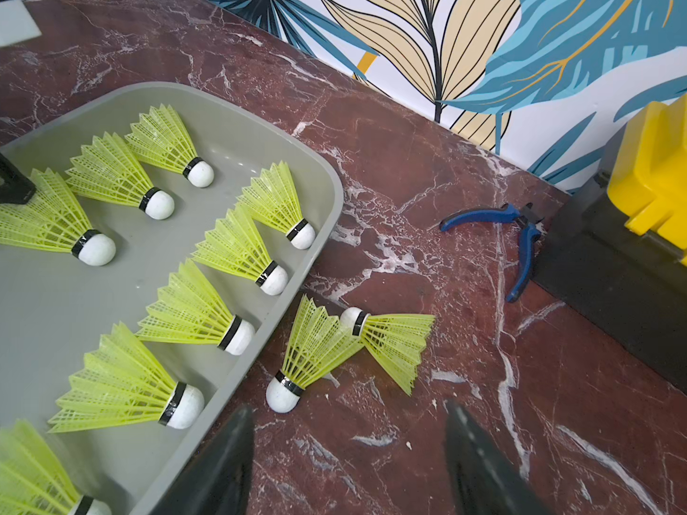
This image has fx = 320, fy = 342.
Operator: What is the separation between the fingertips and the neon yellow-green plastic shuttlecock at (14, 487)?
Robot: 20.6 centimetres
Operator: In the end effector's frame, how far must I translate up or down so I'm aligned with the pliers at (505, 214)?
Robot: 6.4 centimetres down
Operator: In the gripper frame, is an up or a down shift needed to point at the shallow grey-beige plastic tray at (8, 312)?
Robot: down
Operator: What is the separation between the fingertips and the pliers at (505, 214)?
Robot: 37.0 centimetres
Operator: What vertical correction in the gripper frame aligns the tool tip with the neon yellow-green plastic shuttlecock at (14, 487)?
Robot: 9.8 centimetres down
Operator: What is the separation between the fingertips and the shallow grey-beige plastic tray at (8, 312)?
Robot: 30.8 centimetres
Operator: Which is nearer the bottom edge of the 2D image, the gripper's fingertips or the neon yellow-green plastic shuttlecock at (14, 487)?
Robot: the neon yellow-green plastic shuttlecock at (14, 487)
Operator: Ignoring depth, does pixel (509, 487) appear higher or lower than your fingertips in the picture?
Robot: lower
